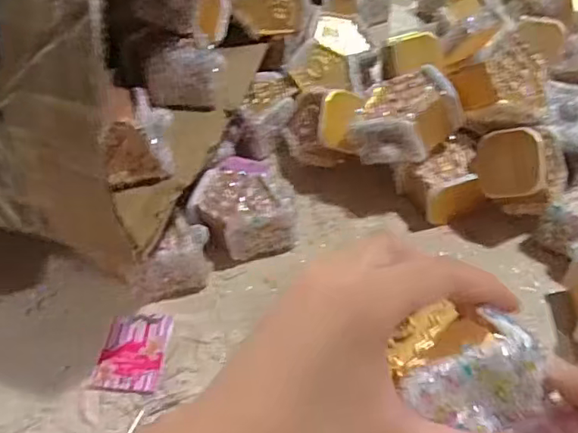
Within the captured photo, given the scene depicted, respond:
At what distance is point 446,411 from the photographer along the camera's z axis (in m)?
0.206

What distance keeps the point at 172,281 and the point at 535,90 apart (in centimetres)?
31.5

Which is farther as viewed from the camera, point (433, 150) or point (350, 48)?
point (350, 48)

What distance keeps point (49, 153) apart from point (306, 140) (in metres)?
0.267

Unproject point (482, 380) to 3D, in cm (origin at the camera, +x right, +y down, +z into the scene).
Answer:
(7.2, 6.1, 20.4)

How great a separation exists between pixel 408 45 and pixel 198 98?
0.696 feet

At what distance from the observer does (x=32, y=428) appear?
354 millimetres

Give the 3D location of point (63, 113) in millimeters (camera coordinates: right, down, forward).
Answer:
(-97, -45, 233)

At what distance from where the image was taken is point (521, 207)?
426 millimetres

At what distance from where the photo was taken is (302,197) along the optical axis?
475 mm

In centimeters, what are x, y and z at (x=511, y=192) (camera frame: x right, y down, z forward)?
(16.4, -1.8, 40.2)

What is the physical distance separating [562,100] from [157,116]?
0.323 meters

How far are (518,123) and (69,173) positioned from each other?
13.08 inches

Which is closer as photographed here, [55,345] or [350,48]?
[55,345]

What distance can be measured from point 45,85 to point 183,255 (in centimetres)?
17.9

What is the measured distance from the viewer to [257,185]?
0.426 m

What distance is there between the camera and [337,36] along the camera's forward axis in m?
0.561

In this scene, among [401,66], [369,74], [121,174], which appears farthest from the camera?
[369,74]

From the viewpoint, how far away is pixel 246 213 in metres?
0.406

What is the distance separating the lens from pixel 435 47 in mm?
514

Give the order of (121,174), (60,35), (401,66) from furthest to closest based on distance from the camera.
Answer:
(401,66) → (121,174) → (60,35)

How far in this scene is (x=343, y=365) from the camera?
0.184 metres
